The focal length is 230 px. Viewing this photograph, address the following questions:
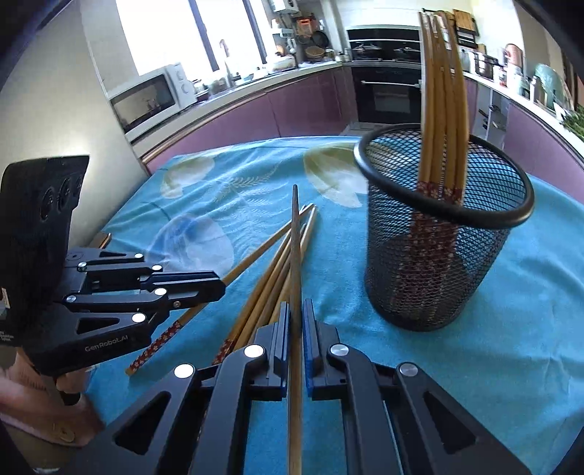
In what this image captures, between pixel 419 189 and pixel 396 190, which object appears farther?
pixel 419 189

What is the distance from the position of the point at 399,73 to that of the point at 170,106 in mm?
1964

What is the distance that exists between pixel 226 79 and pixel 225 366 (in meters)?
1.689

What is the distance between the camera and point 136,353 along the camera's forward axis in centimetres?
15.1

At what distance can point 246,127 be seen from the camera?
2.836ft

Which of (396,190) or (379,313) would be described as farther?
(379,313)

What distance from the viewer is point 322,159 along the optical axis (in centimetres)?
26.7

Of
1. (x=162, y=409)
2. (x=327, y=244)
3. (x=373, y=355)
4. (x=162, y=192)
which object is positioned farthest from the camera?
(x=162, y=192)

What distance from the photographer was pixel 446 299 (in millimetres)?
95

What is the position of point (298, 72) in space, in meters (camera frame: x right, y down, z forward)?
(0.036, -1.143, 1.085)

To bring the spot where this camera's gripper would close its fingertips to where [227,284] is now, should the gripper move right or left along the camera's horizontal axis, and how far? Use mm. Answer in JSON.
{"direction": "left", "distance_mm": 53}

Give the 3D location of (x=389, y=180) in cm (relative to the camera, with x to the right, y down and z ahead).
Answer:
(3.3, -2.5, 6.9)

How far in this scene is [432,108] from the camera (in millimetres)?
85

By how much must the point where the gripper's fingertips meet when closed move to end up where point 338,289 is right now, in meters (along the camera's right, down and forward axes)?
(0.031, -0.011, 0.027)

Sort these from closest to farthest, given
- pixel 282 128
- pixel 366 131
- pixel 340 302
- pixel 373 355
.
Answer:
1. pixel 373 355
2. pixel 340 302
3. pixel 282 128
4. pixel 366 131

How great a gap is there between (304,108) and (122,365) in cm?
155.4

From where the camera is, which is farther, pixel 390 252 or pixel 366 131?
pixel 366 131

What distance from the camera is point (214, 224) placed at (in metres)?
0.241

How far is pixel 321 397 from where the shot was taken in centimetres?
6.8

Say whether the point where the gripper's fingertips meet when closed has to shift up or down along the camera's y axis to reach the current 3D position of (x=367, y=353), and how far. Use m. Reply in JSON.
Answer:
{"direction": "down", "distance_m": 0.024}

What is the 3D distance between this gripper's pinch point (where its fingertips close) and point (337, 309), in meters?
0.033

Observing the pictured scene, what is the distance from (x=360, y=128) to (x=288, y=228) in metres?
2.390

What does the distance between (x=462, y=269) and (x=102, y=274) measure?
213mm

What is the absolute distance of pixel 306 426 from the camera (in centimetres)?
9.9

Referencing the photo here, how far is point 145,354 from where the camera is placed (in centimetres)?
14.0

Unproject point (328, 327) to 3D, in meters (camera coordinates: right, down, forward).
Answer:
(0.016, 0.034, 0.098)

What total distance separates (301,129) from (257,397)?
1.474 m
